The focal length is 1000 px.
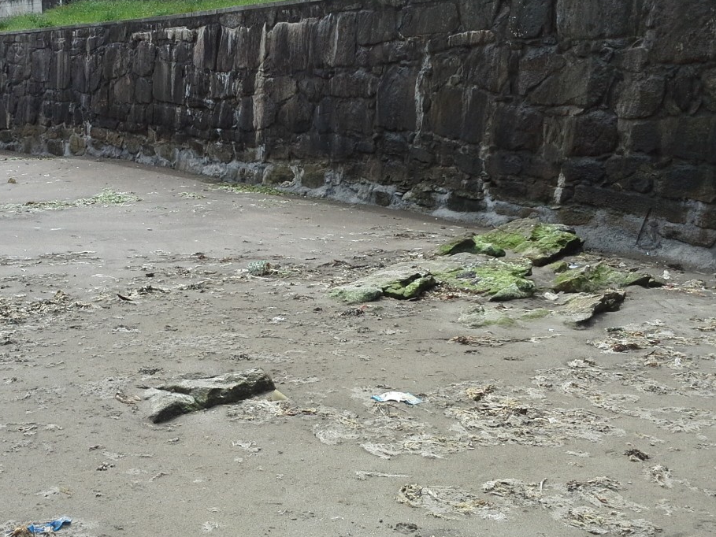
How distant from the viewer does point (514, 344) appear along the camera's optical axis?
14.8 feet

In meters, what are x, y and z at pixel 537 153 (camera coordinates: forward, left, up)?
(7.30, -1.30, 0.84)

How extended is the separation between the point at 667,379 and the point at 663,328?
74 cm

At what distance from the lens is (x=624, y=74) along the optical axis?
6.61 meters

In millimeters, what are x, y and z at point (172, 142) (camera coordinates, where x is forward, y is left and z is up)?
(11836, 2207, 1507)

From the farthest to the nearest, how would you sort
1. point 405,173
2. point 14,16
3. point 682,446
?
point 14,16 > point 405,173 > point 682,446

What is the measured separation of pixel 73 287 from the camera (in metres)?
5.47

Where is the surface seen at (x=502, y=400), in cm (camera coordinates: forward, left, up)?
(375, -53, -49)

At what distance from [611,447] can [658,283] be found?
8.35 feet

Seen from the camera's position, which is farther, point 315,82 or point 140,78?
point 140,78

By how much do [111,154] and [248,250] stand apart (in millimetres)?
6861

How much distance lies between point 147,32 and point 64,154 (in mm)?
2798

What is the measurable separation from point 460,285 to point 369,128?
363 centimetres

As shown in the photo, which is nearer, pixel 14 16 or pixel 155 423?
pixel 155 423

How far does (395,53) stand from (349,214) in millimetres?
1436

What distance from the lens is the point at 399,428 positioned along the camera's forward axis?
3.45 metres

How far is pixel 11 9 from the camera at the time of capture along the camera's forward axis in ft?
96.0

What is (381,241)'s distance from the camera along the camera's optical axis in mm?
7141

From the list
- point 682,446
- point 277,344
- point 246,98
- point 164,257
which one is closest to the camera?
point 682,446

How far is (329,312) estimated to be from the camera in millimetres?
5056

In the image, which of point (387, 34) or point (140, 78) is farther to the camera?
point (140, 78)

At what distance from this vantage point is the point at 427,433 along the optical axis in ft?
11.2

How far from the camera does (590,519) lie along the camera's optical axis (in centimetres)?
278
